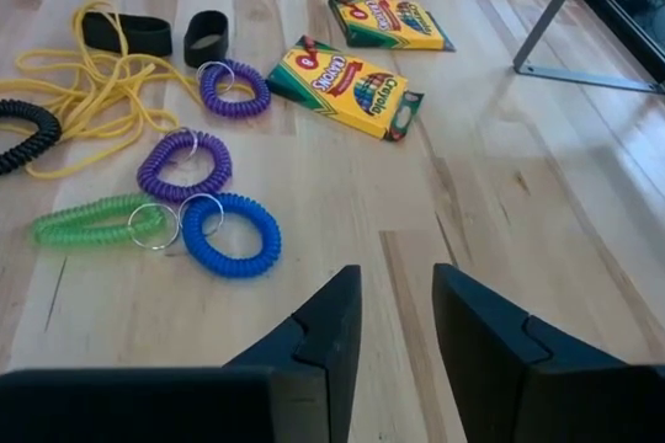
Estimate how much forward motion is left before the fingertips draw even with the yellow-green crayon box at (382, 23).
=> 321 millimeters.
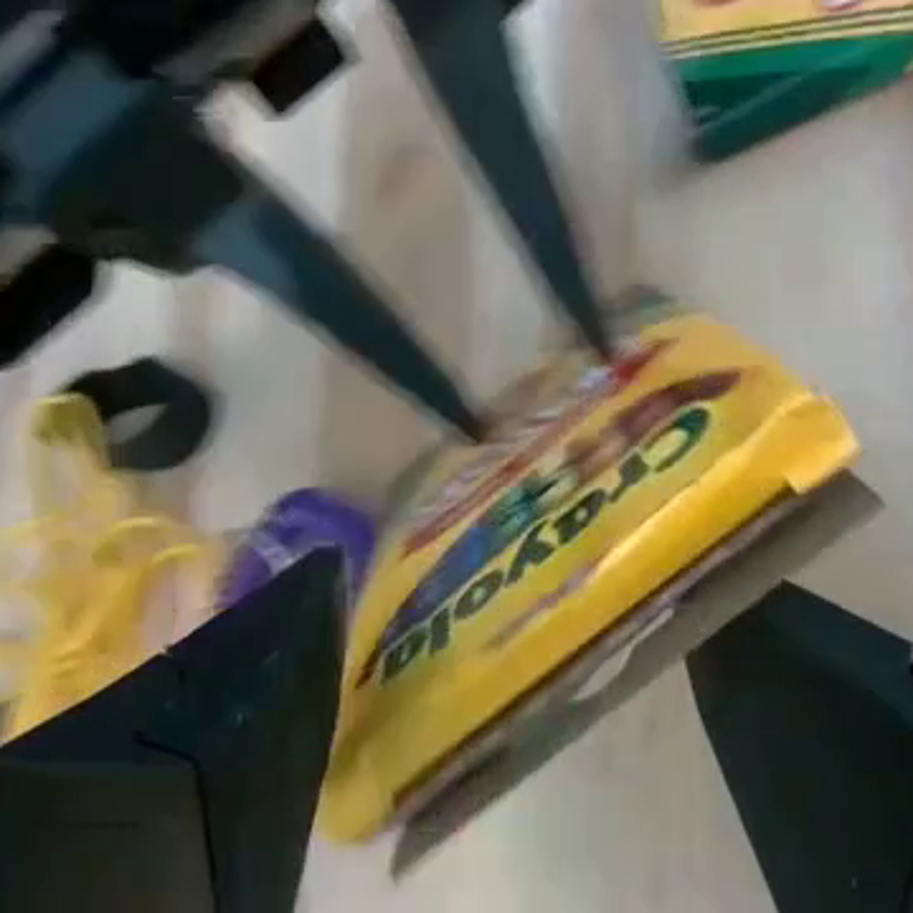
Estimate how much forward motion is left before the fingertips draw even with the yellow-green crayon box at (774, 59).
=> 86 millimeters.
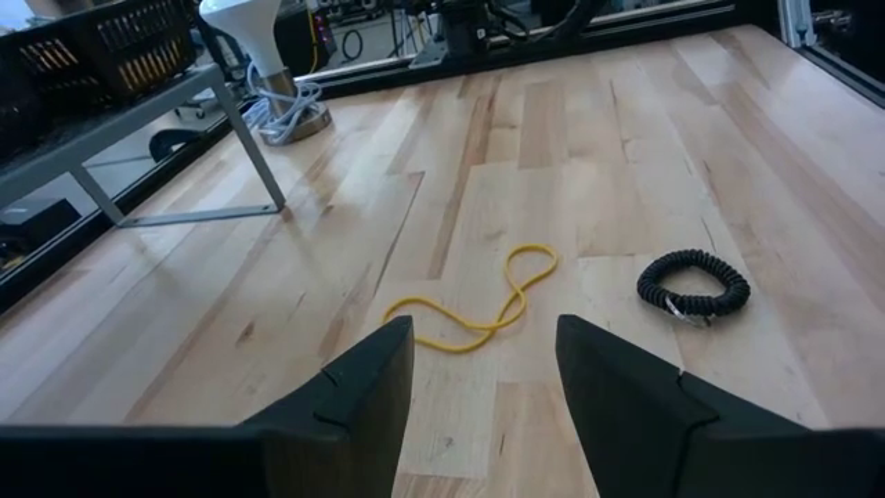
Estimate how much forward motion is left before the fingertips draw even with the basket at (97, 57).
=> 200 millimeters.
